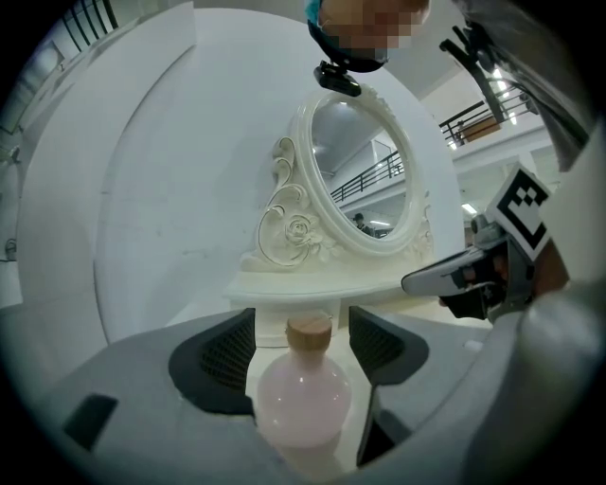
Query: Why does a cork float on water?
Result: Cork floats because it is full of tiny air-filled cells that make it less dense than water.
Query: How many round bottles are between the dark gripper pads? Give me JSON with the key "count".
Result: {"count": 1}
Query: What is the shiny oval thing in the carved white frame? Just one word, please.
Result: Mirror
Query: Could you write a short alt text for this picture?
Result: A gripper's jaws are on either side of a small round bottle in front of an ornate white vanity.
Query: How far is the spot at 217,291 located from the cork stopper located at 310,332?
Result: 0.304 meters
